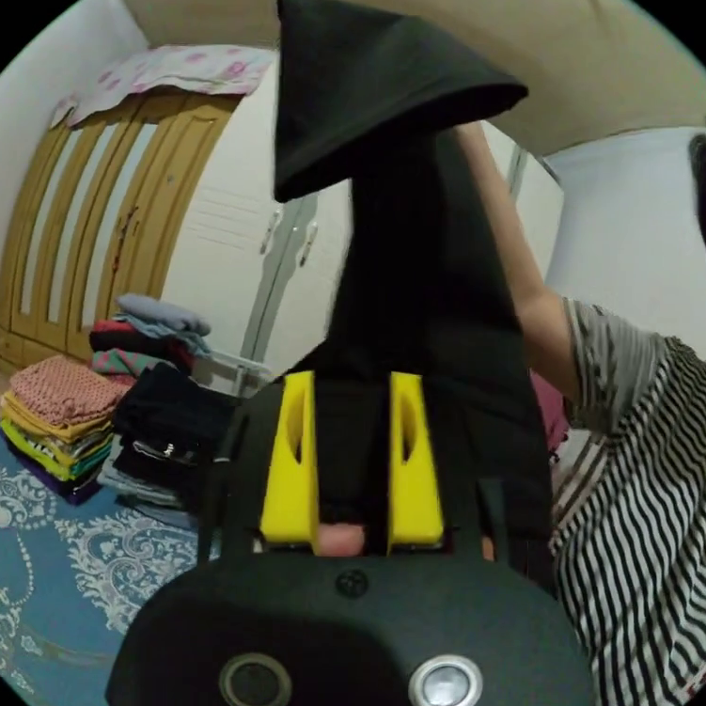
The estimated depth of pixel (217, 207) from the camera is 1.56 m.
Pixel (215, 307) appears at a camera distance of 1.66 m.
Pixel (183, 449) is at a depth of 0.74 m.
